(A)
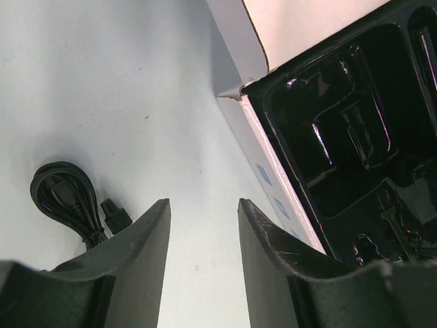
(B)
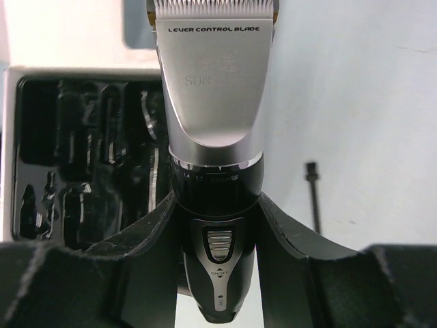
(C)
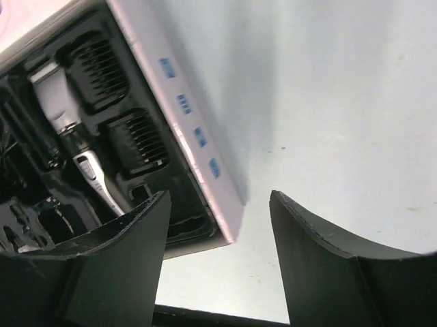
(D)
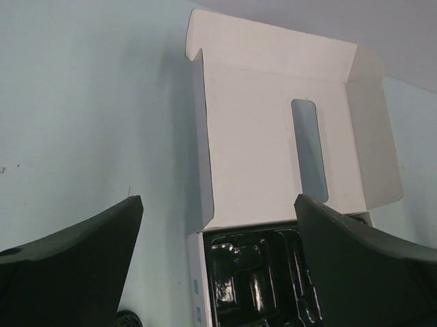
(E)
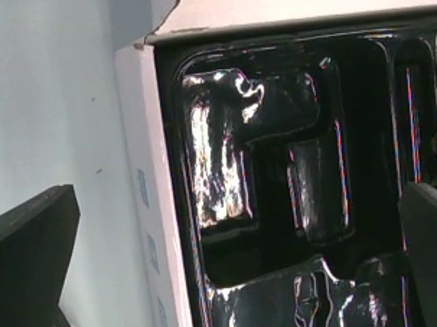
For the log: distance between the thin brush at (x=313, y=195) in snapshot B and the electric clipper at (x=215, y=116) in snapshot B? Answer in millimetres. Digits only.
205
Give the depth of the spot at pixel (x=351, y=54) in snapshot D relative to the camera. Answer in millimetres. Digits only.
414
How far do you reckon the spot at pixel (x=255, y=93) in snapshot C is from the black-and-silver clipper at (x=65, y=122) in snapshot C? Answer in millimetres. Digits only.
161
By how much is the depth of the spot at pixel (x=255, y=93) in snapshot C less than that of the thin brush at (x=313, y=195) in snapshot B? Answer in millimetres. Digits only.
44
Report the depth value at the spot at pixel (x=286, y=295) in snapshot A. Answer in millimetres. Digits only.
58
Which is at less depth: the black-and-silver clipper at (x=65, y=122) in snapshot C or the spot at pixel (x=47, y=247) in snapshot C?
black-and-silver clipper at (x=65, y=122) in snapshot C
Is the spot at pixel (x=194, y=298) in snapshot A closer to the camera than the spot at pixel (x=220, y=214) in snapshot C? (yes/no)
No
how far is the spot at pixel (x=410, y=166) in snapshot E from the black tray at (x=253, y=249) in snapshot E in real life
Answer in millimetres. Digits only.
86
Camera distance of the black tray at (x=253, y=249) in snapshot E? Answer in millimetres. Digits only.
260
